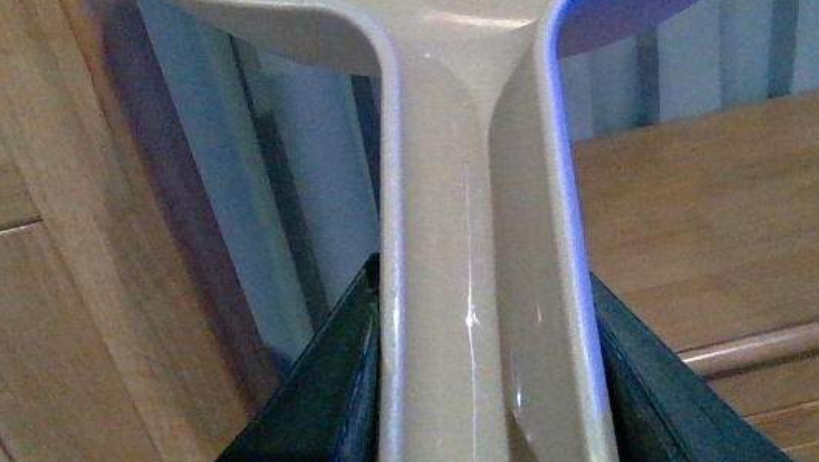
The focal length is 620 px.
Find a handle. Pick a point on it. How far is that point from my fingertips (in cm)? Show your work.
Where the fingertips would meet: at (472, 276), depth ~ 10.2 cm
Handle: at (493, 393), depth ~ 8.8 cm
Ahead = object depth - fingertip depth = 8.8 - 10.2 = -1.4 cm
Right of the fingertips ~ 0.2 cm
Down from the fingertips ~ 1.4 cm
Straight-line distance = sqrt(ahead**2 + right**2 + down**2) = sqrt((-1.4)**2 + 0.2**2 + 1.4**2) = 2.0 cm
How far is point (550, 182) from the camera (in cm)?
8.2
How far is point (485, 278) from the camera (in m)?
0.10
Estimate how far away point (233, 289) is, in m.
0.39
